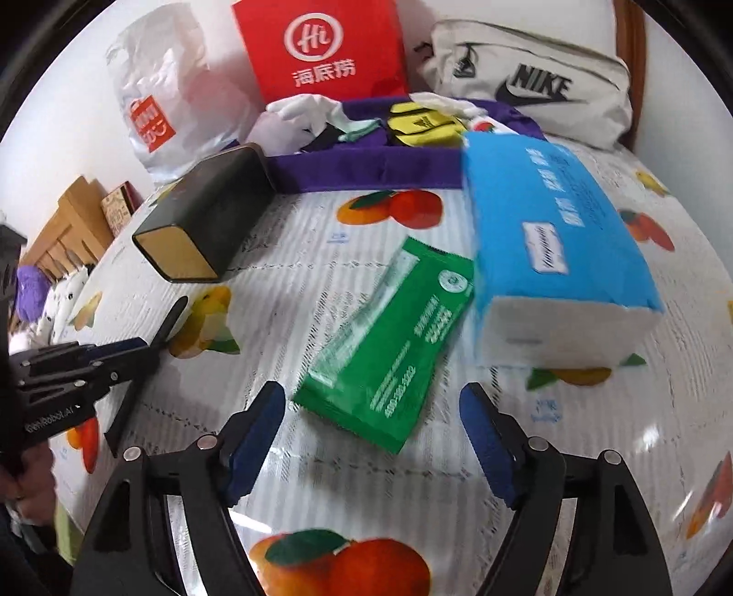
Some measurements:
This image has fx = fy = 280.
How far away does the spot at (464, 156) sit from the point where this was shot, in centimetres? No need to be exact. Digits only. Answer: 17
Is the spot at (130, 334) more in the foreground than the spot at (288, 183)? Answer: Yes.
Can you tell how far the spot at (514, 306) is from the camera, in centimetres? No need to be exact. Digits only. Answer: 9
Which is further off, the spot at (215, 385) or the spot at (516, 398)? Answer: spot at (215, 385)
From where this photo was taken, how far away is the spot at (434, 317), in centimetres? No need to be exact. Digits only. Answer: 14
